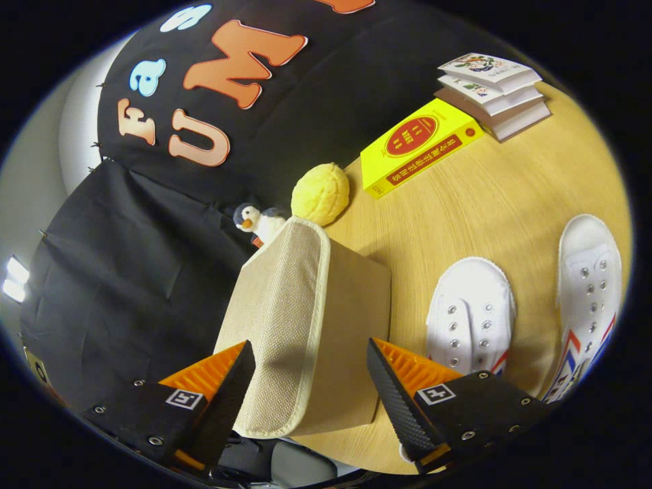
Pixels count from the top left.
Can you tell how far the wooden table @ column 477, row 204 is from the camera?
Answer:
About 239 millimeters.
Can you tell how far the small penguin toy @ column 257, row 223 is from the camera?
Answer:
About 703 millimeters.
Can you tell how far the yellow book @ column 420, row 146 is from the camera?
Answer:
About 335 millimeters.
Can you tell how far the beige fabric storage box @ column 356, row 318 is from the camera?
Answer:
About 222 millimeters.
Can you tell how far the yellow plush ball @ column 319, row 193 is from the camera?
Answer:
About 477 millimeters.
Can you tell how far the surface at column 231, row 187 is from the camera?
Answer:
About 979 millimeters.
